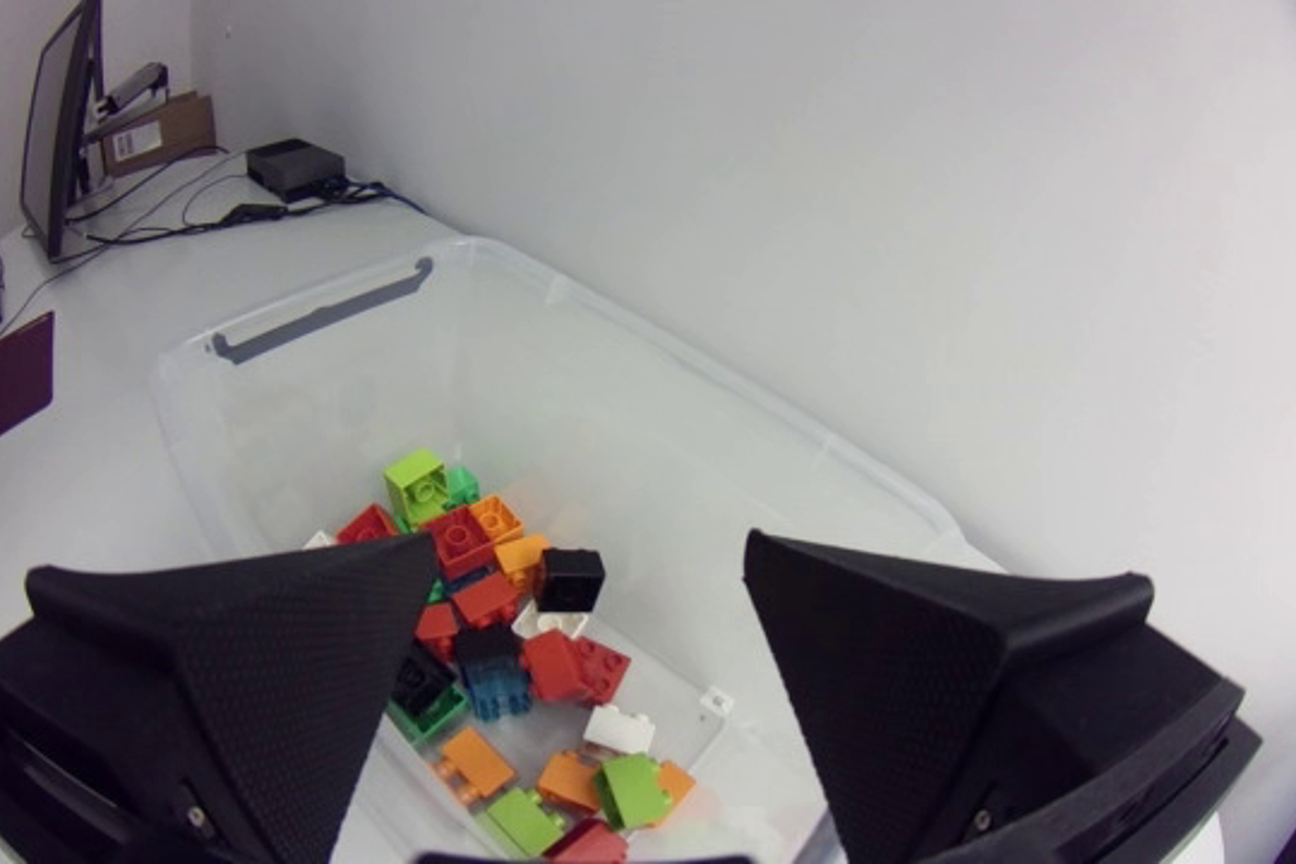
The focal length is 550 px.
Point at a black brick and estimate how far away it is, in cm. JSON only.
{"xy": [570, 577], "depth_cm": 26.7}
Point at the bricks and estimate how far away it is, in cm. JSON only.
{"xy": [500, 637], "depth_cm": 25.6}
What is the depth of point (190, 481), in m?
0.133
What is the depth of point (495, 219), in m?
0.664
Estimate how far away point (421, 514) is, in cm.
30.1
